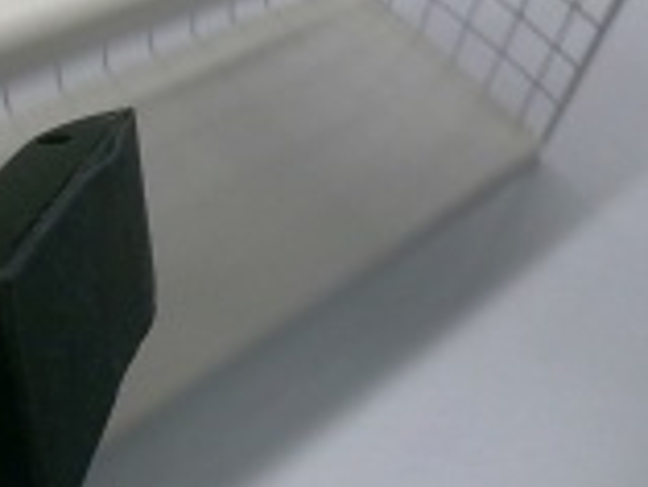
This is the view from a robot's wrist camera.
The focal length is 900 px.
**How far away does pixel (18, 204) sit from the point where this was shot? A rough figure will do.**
Roughly 0.08 m from the viewpoint.

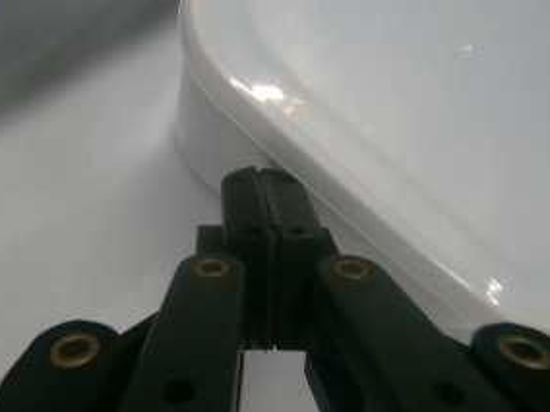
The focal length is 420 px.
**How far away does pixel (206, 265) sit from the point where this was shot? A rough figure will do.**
Roughly 0.08 m from the viewpoint.

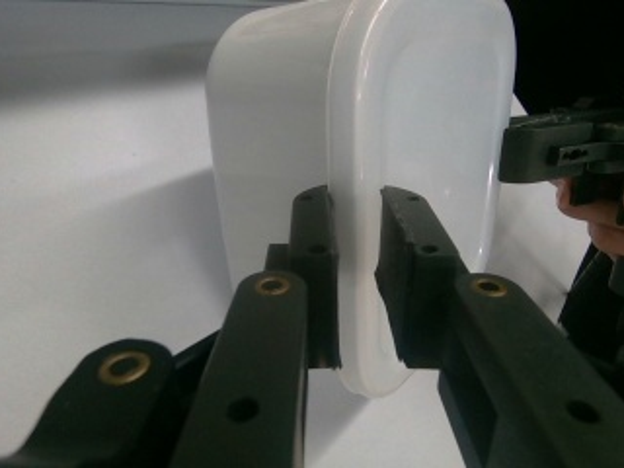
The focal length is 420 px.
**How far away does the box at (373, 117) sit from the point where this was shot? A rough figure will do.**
Roughly 0.11 m from the viewpoint.

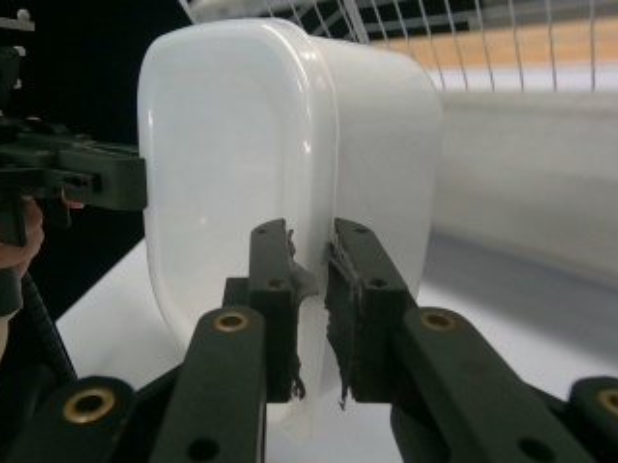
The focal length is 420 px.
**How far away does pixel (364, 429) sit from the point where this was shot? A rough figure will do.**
Roughly 0.26 m from the viewpoint.

